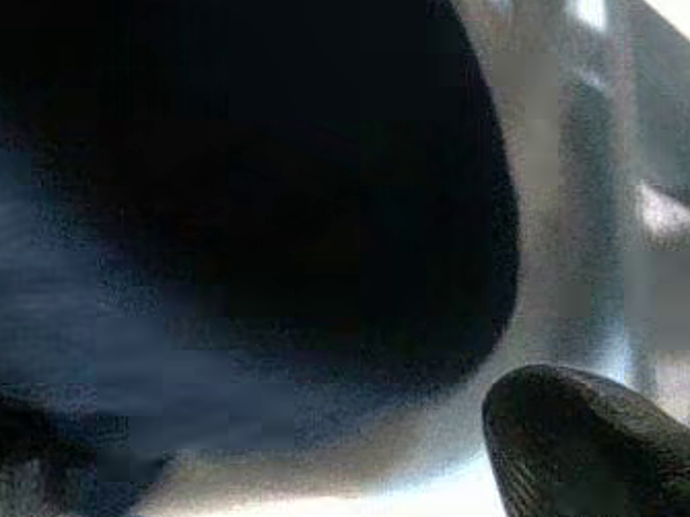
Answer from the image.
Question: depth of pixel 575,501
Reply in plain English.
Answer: Pixel 575,501 sits 7.8cm from the camera.

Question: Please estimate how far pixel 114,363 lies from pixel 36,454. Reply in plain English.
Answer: Pixel 114,363 and pixel 36,454 are 1.3cm apart.

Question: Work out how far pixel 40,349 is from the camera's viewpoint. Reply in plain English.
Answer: Pixel 40,349 lies at roughly 7.2cm from the camera.

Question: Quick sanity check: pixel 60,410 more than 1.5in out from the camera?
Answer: yes

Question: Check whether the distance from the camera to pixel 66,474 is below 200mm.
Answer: yes

